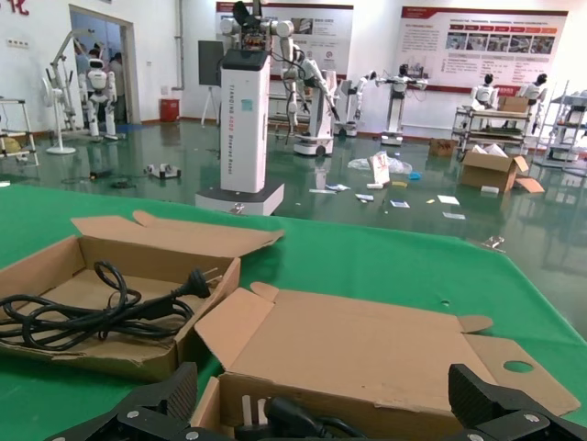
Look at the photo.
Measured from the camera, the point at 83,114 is 582.0 cm away.
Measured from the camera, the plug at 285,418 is 25.7 cm away.
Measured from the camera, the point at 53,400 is 31.4 cm away.
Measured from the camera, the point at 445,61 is 633.5 cm away.
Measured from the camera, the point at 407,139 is 681.5 cm away.
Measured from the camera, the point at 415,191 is 404.2 cm away.
